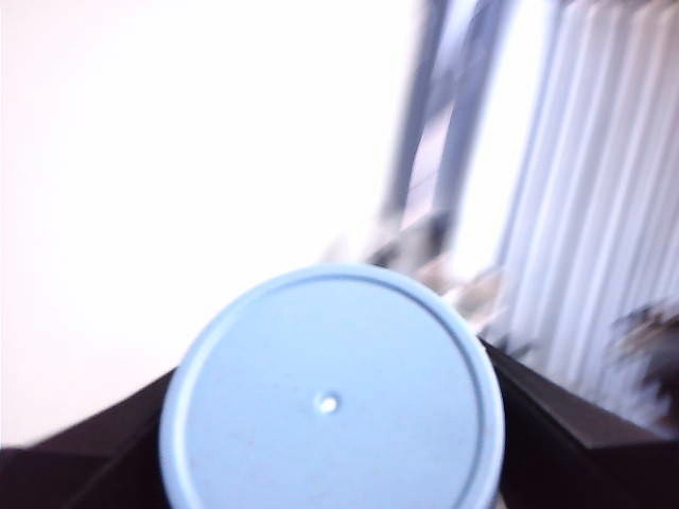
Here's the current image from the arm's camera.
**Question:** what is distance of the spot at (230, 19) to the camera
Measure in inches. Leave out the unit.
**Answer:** 32.7

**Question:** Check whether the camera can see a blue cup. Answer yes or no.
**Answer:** Yes.

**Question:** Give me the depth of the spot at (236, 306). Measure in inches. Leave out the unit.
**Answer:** 4.1

